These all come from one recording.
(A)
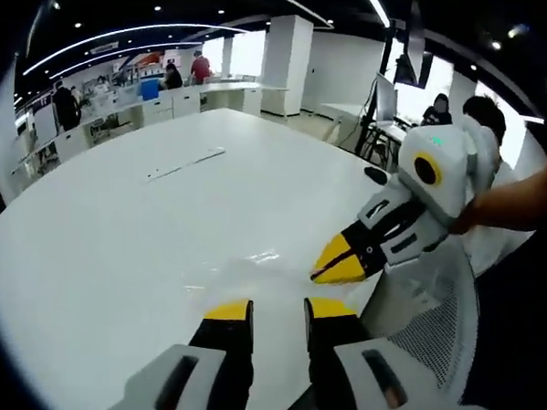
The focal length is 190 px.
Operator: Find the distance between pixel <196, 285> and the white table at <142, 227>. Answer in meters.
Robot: The distance is about 0.187 meters.
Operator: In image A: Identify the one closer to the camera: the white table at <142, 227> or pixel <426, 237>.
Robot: Pixel <426, 237>.
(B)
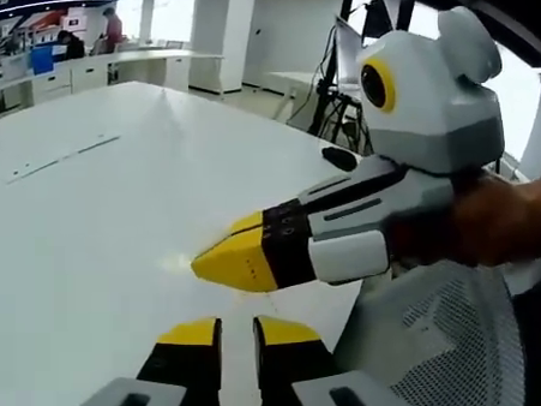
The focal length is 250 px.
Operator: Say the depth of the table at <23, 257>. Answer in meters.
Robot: The table at <23, 257> sits about 0.207 meters away.
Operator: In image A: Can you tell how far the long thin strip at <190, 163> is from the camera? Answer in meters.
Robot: The camera is 0.555 meters from the long thin strip at <190, 163>.
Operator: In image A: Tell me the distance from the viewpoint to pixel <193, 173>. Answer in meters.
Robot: Somewhere near 0.514 meters.
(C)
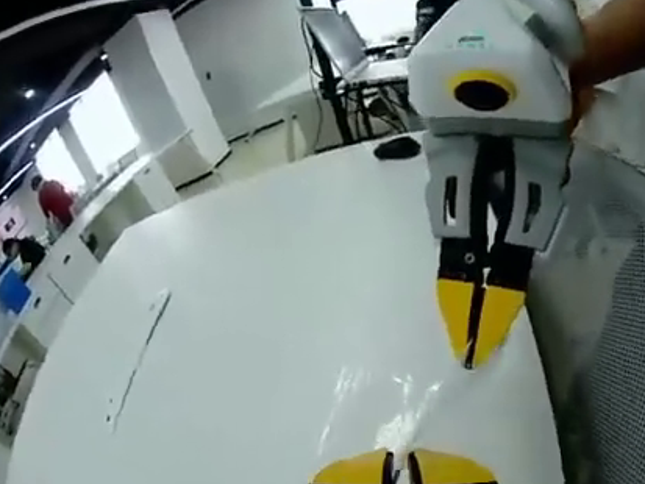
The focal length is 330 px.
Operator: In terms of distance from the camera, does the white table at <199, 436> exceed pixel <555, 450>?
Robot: yes
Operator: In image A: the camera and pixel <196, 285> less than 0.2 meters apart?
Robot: no
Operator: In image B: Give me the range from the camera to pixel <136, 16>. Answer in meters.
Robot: 3.449 meters.
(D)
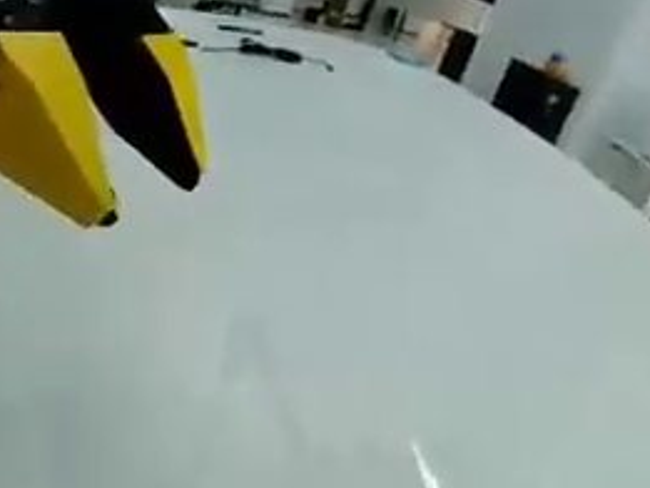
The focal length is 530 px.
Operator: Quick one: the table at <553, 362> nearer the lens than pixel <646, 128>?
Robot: yes
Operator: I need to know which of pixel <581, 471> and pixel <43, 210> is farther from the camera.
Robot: Pixel <43, 210>, I'd say.
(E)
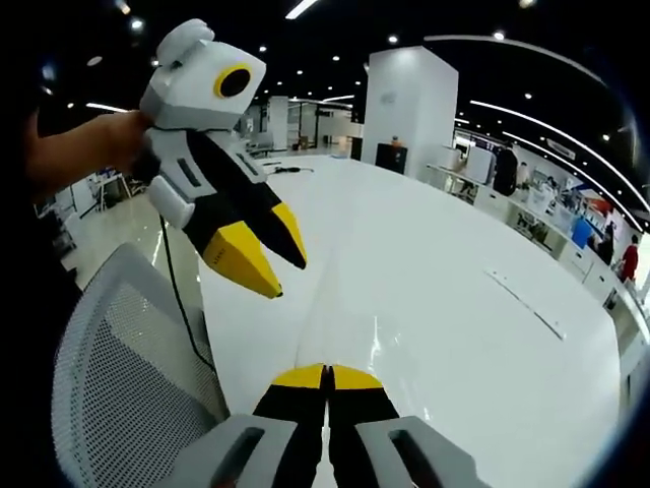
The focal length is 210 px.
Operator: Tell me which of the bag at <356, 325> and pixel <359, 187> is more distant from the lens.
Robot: Farther: pixel <359, 187>
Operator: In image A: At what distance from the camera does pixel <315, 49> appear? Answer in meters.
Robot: I'd say 3.209 meters.
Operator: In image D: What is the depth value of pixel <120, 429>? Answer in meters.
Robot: Its depth is about 0.238 meters.
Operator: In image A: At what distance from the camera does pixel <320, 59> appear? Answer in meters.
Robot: Pixel <320, 59> sits about 3.277 meters away.
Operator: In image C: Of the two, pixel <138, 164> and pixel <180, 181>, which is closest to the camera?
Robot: Pixel <138, 164> is nearer the lens.
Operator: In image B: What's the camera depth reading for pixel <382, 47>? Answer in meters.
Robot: About 0.100 meters from the camera.
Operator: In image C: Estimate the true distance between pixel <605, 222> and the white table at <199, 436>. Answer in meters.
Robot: That's roughly 0.492 meters.
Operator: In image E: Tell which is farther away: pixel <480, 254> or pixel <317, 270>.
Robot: Pixel <480, 254> lies farther out.
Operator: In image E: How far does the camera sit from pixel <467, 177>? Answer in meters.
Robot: Roughly 1.645 meters.
